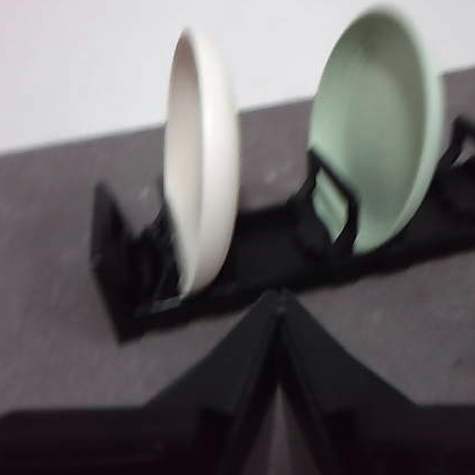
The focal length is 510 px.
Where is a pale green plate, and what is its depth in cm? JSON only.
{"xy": [375, 128], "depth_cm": 43.3}
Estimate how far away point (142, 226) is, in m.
0.518
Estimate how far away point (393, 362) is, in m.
0.345
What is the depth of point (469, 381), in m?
0.327
